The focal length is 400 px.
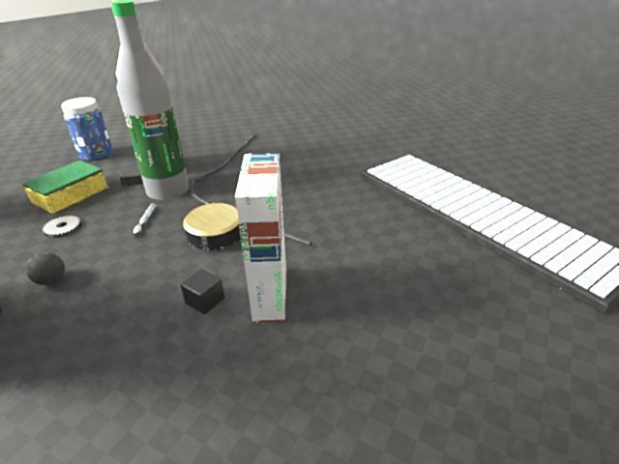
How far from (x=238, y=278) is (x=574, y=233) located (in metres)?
0.484

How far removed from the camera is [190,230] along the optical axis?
22.70 inches

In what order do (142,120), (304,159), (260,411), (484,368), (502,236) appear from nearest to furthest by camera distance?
(260,411), (484,368), (502,236), (142,120), (304,159)

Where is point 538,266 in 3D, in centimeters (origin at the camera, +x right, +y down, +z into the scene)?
(30.1, 4.5, 53.1)

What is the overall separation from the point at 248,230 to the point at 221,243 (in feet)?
0.634

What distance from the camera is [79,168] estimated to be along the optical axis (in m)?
0.727

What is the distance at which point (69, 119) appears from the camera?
79.0cm

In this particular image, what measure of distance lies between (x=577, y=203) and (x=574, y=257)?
0.194 m

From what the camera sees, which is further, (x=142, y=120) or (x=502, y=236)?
(x=142, y=120)

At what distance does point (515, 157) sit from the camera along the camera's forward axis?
2.742 ft

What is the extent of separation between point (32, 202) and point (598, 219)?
0.943 metres

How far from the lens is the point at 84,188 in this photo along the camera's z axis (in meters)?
0.709

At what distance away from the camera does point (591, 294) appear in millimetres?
488

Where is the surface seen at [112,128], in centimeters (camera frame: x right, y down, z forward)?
(-48.7, -25.7, 100.0)

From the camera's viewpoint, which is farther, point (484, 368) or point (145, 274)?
point (145, 274)

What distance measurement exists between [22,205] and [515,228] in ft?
2.661

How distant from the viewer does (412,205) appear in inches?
26.76

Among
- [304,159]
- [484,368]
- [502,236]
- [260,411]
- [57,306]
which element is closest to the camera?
[260,411]

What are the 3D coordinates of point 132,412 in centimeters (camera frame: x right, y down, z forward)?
(-16.9, 17.2, 38.6)

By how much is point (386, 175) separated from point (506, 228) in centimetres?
22.9

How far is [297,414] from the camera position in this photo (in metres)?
0.382

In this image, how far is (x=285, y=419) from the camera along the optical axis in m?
0.379
